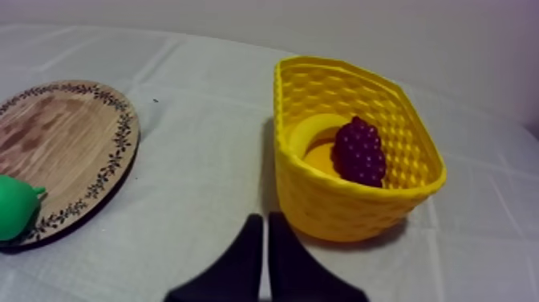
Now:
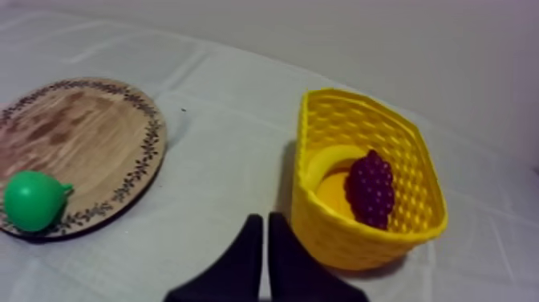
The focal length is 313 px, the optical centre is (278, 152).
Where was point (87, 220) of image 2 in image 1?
[61, 222]
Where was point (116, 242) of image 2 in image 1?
[94, 241]
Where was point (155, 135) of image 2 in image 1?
[127, 127]
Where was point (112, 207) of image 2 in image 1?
[86, 205]
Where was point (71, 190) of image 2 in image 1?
[45, 194]
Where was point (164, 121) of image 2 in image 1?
[135, 113]
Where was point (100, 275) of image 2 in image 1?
[80, 278]
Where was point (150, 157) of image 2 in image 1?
[123, 150]
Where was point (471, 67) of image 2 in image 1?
[447, 27]
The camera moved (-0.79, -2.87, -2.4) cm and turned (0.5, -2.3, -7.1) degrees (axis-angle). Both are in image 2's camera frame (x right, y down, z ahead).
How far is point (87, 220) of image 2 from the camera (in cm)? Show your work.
In image 1: (61, 222)
Lens distortion: too large to triangulate
Depth by eye ≈ 28.4 cm
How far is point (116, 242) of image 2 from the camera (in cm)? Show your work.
In image 1: (94, 241)
Lens distortion: too large to triangulate
Depth by eye ≈ 29.2 cm
